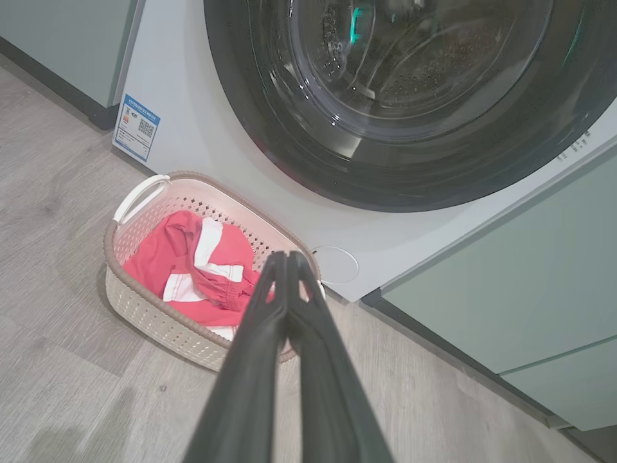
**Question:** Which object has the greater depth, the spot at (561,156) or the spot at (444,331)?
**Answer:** the spot at (444,331)

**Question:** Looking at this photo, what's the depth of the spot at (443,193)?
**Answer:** around 477 millimetres

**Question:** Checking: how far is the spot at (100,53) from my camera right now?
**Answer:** around 512 millimetres

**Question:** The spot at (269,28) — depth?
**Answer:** around 417 millimetres

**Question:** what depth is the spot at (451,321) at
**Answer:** around 736 millimetres

